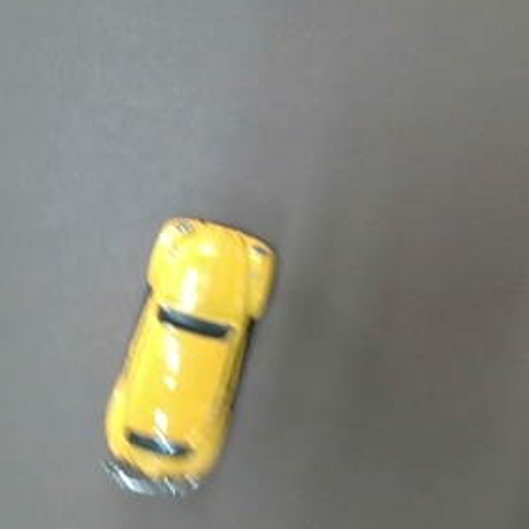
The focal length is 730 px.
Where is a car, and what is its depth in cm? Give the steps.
Position in the image: (185, 360)
Endpoints: (130, 343), (239, 375)
Size in the image = √((239 − 130)² + (375 − 343)²) = 114 px
Actual size ≈ 4.4 cm
Depth = focal length × actual size ÷ size in the image = 730 × 4.4 ÷ 114 = 28.2 cm
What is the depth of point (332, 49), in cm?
30.2
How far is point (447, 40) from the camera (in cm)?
30.4
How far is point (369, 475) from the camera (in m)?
0.319
